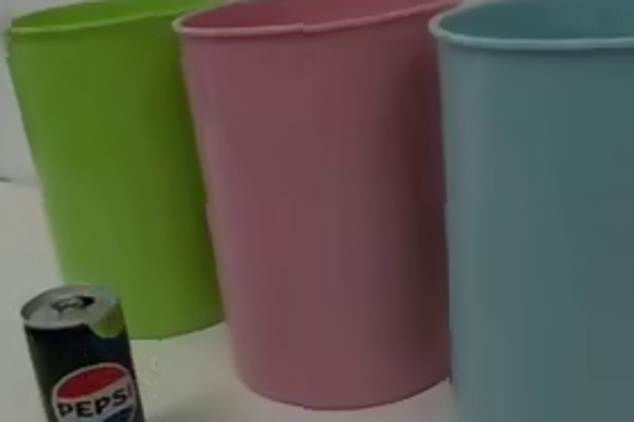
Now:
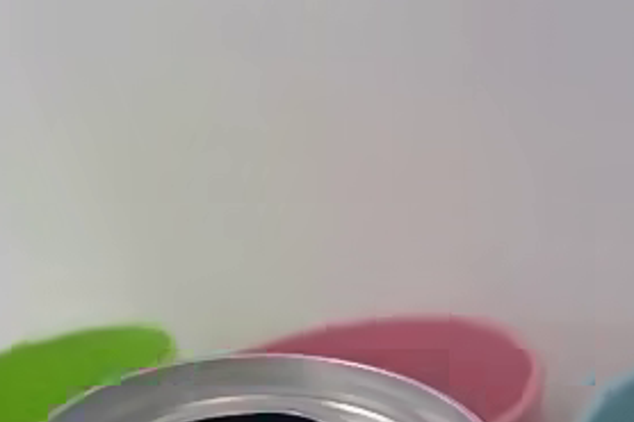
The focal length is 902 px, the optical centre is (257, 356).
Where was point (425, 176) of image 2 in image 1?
out of view
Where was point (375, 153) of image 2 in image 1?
out of view
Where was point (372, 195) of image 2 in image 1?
out of view
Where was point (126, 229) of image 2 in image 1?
out of view
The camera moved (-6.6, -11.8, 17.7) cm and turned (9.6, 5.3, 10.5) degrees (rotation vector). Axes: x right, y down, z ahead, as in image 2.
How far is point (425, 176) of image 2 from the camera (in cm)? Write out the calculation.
Match in image 1: out of view, so can't triangulate
Estimated depth ≈ 42.7 cm
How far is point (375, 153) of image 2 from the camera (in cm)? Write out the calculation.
Match in image 1: out of view, so can't triangulate
Estimated depth ≈ 43.6 cm
